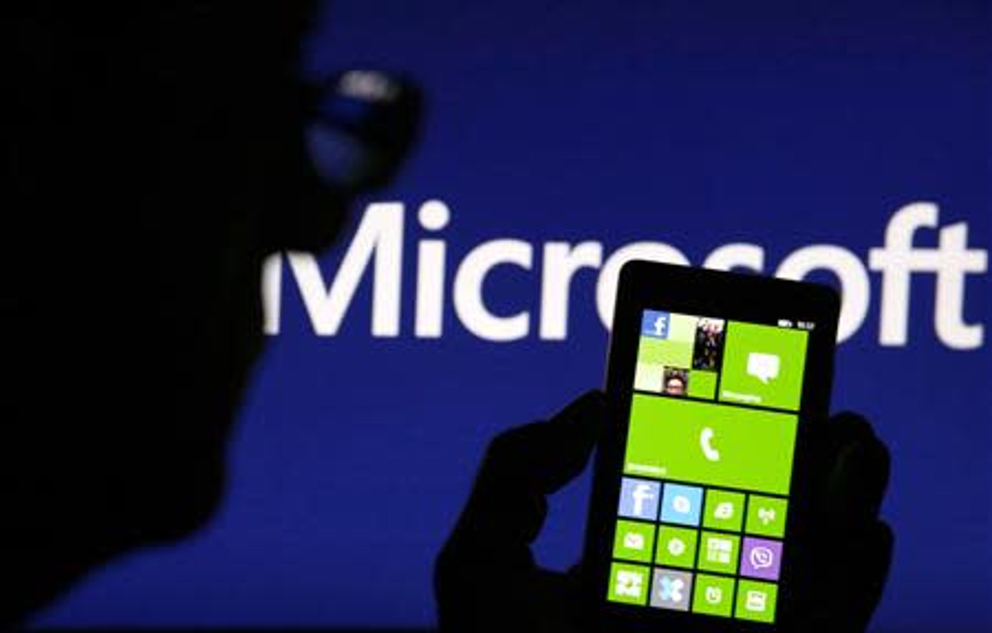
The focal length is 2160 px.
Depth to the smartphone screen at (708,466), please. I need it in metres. About 0.668m from the camera.
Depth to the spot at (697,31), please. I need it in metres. About 0.993m from the camera.
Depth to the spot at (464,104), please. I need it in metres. About 0.984m from the camera.
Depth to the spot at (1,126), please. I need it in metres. About 0.463m from the camera.
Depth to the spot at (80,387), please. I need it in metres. About 0.466m from the camera.
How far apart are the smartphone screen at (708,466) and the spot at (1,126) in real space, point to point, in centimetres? It's about 28.1cm.
